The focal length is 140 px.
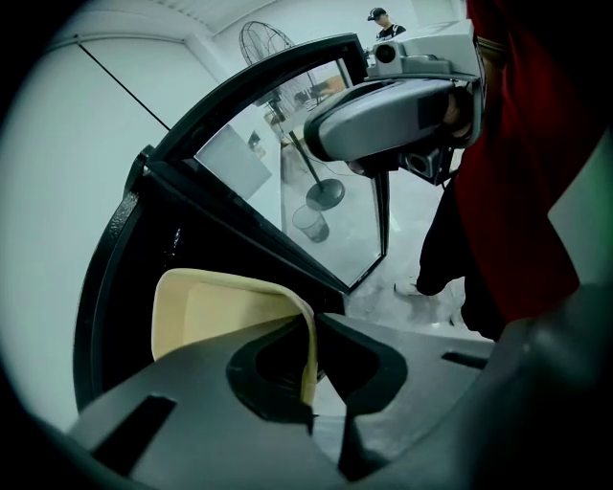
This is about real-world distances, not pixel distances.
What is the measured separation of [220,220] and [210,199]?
0.130ft

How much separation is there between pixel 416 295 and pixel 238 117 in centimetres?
109.6

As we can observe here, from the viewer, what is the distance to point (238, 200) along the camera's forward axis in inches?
8.84

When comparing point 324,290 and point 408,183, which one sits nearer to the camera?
point 324,290

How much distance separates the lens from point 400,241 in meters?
0.948

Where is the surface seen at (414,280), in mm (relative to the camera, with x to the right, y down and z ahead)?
(654, 224, 756)

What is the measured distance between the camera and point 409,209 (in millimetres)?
1001

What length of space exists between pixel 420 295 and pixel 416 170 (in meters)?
0.968

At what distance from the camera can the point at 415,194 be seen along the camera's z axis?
1016 mm

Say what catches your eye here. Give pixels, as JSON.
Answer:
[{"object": "pedestal fan", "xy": [264, 43]}, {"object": "container", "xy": [221, 311]}]

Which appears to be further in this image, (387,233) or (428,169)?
(387,233)

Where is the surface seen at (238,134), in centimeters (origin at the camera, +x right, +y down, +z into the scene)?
(-10.2, -16.4, 17.2)

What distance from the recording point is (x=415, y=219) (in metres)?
0.953

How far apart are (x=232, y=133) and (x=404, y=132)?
0.715 ft

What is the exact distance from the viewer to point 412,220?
3.150 feet

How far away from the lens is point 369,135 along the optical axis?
0.061 m

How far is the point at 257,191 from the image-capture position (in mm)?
252

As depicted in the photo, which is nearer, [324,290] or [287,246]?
[287,246]
